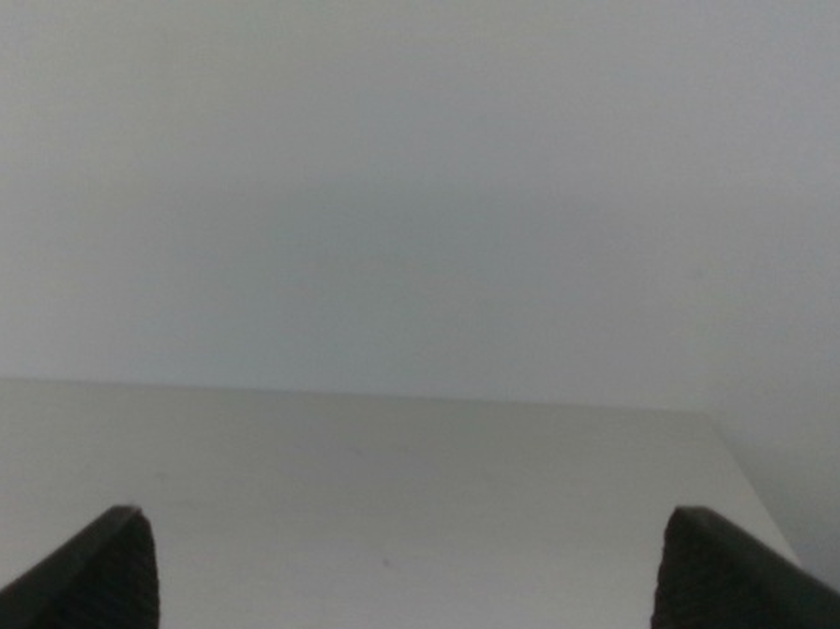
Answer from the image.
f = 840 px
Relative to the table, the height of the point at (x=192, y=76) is 23.2 centimeters.
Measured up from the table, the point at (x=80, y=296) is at 6.4 centimeters.
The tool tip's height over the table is 21.6 centimeters.
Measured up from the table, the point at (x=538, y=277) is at 9.7 centimeters.
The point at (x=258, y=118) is 20.5 centimeters above the table.
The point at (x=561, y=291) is 8.7 centimeters above the table.
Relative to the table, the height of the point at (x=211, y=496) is 0.0 centimeters.
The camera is 28.9 centimeters above the table.
